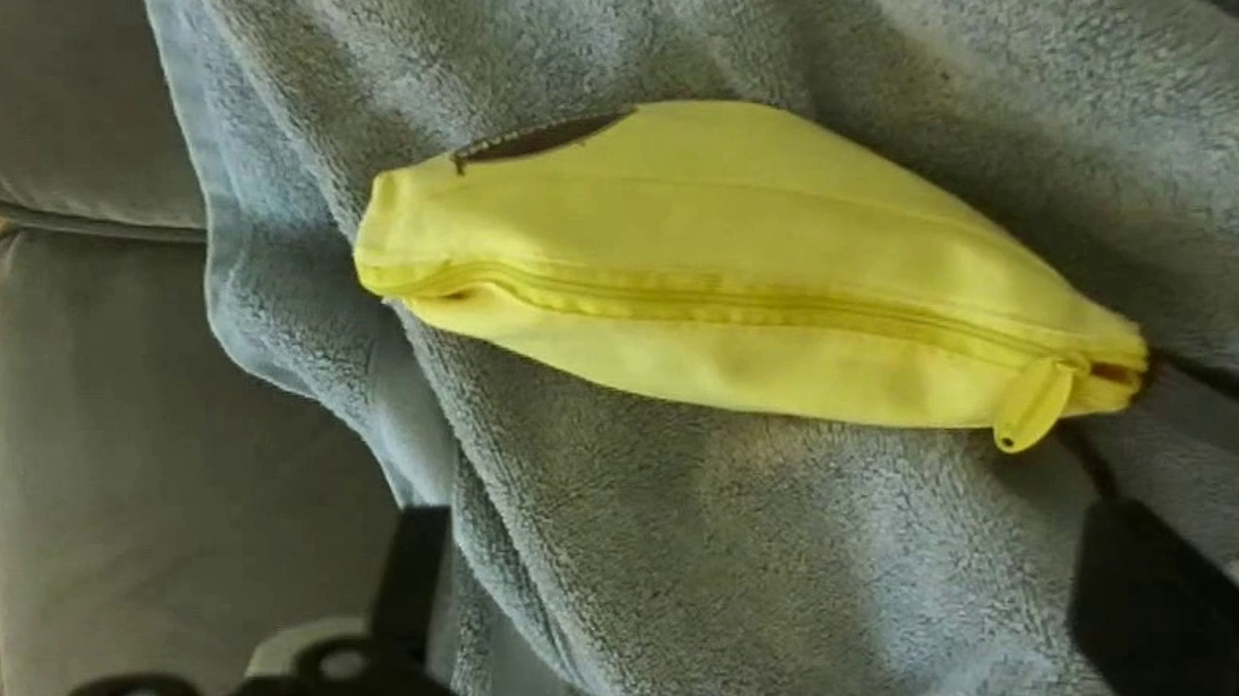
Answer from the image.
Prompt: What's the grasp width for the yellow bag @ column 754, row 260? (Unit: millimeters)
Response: 81 millimeters

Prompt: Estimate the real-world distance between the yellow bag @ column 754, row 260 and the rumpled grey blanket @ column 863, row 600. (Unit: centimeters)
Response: 11.5 centimeters

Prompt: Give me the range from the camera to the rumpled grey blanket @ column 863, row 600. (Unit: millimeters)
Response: 340 millimeters

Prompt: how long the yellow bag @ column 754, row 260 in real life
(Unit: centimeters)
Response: 19.4 centimeters

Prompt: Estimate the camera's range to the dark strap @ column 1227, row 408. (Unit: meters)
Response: 0.258 meters

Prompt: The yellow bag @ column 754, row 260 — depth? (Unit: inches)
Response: 11.3 inches

